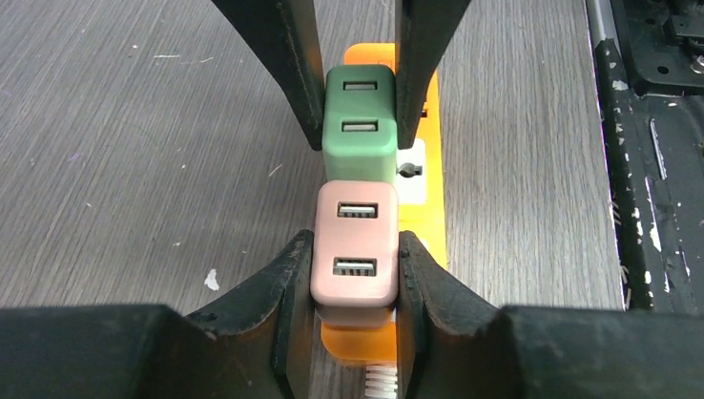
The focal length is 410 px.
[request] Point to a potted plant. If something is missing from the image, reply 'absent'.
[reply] absent
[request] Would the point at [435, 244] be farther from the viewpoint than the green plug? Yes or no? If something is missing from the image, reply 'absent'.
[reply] Yes
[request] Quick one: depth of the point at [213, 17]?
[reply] 27.5 centimeters or so.
